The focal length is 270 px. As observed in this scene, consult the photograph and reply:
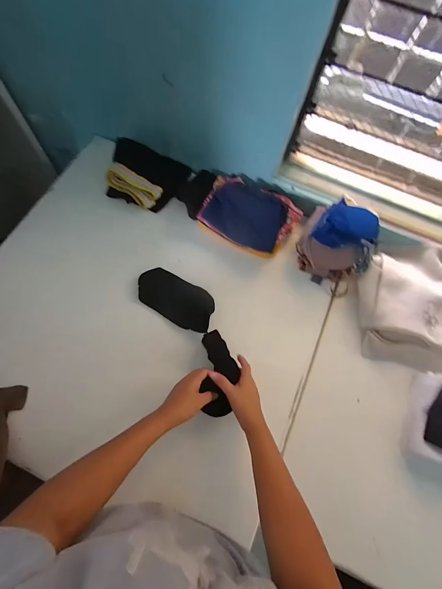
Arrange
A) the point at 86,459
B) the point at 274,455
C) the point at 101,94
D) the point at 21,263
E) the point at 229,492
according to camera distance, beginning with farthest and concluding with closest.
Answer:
1. the point at 101,94
2. the point at 21,263
3. the point at 229,492
4. the point at 274,455
5. the point at 86,459

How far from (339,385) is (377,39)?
83.2cm

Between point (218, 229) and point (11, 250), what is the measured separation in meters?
0.481

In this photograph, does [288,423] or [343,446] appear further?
[343,446]

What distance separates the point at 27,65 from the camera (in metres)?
0.614

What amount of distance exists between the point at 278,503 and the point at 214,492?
0.758 feet

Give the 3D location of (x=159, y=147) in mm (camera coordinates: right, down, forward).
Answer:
(-172, -409, 766)

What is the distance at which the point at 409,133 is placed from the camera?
762 millimetres

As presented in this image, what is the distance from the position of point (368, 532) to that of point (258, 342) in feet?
1.498

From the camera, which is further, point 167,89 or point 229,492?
point 167,89

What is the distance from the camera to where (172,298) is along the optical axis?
625mm

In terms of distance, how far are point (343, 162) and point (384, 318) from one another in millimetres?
416

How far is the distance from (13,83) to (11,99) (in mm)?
37

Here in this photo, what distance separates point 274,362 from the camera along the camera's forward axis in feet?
1.938

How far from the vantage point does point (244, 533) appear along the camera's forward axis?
49.2cm

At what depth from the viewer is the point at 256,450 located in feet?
1.371

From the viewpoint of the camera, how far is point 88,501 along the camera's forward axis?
315 millimetres

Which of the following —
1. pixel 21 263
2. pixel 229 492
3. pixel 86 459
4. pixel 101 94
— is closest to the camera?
pixel 86 459

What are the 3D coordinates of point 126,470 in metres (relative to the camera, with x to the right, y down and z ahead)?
(-0.131, 0.246, 0.366)

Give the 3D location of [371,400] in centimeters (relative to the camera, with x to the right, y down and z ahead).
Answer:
(34.0, 24.3, 62.7)

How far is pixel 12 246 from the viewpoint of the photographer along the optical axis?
2.004 feet

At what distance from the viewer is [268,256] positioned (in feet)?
2.172
